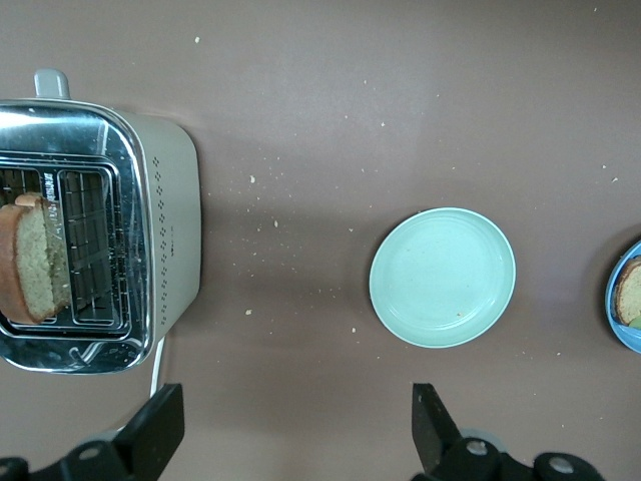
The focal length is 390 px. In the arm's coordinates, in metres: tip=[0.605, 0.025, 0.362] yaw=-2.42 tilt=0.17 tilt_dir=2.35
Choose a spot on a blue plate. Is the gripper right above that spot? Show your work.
Blue plate: pixel (444, 270)
Spot straight below the gripper: (312, 221)
Gap right in the image ≈ 0.180 m
Gap up in the image ≈ -0.071 m
Image right, in the arm's axes = (cos(yaw), sin(yaw)) = (cos(-2.42), sin(-2.42)) = (-0.751, -0.661)
Image up, in the arm's axes = (-sin(yaw), cos(yaw)) = (0.661, -0.751)
Move = gap right × image right + gap up × image up = 0.180 × (-0.751, -0.661) + (-0.071) × (0.661, -0.751) = (-0.182, -0.066) m
New position = tip + move = (0.605, 0.025) + (-0.182, -0.066) = (0.423, -0.041) m
Length of the move = √((-0.182)² + (-0.066)²) = 0.194 m
Lined up (within 0.02 m)? 0.194 ≥ 0.02, so no
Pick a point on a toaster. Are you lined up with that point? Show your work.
Toaster: pixel (116, 170)
Spot straight below the gripper: (312, 221)
Gap right in the image ≈ -0.158 m
Gap up in the image ≈ 0.083 m
Image right, in the arm's axes = (cos(yaw), sin(yaw)) = (cos(-2.42), sin(-2.42)) = (-0.751, -0.661)
Image up, in the arm's axes = (-sin(yaw), cos(yaw)) = (0.661, -0.751)
Move = gap right × image right + gap up × image up = -0.158 × (-0.751, -0.661) + 0.083 × (0.661, -0.751) = (0.174, 0.042) m
New position = tip + move = (0.605, 0.025) + (0.174, 0.042) = (0.779, 0.067) m
Length of the move = √(0.174² + 0.042²) = 0.179 m
Lined up (within 0.02 m)? 0.179 ≥ 0.02, so no
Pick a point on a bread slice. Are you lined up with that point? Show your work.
Bread slice: pixel (34, 273)
Spot straight below the gripper: (312, 221)
Gap right in the image ≈ -0.225 m
Gap up in the image ≈ 0.005 m (measured parallel to the ground, though from here the point appears below the landing spot)
Image right, in the arm's axes = (cos(yaw), sin(yaw)) = (cos(-2.42), sin(-2.42)) = (-0.751, -0.661)
Image up, in the arm's axes = (-sin(yaw), cos(yaw)) = (0.661, -0.751)
Move = gap right × image right + gap up × image up = -0.225 × (-0.751, -0.661) + 0.005 × (0.661, -0.751) = (0.172, 0.145) m
New position = tip + move = (0.605, 0.025) + (0.172, 0.145) = (0.777, 0.170) m
Length of the move = √(0.172² + 0.145²) = 0.225 m
Lined up (within 0.02 m)? 0.225 ≥ 0.02, so no
